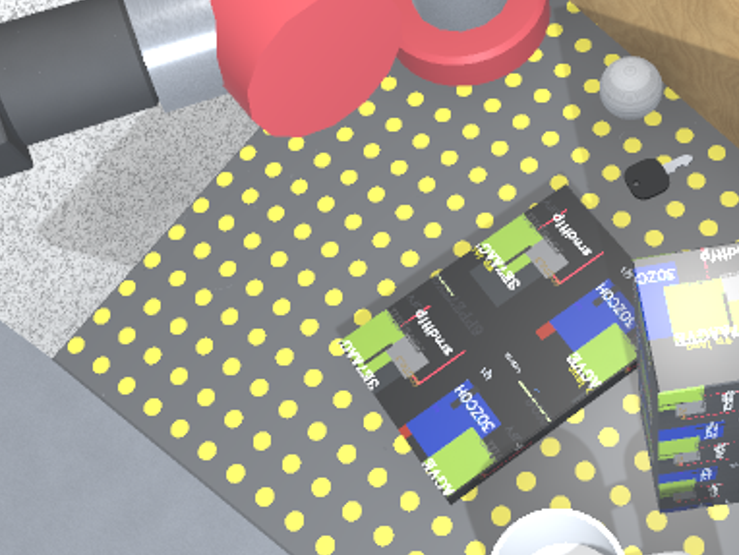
Taking depth into account, pixel (544, 528) and the ball at (631, 87) are 295 mm apart.
Measured from the camera, pixel (730, 453) is 566 mm away.
Depth-wise, pixel (620, 39) exceeds pixel (318, 35) by 244 mm.
